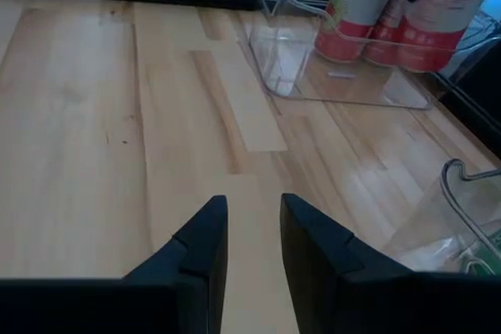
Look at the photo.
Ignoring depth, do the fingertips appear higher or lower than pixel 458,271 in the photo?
Higher
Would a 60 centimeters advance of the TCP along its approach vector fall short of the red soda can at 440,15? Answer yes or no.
No
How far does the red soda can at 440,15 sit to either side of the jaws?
Right: 22.8 centimeters
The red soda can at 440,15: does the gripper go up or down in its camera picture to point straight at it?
Up
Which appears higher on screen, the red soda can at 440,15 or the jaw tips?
The red soda can at 440,15
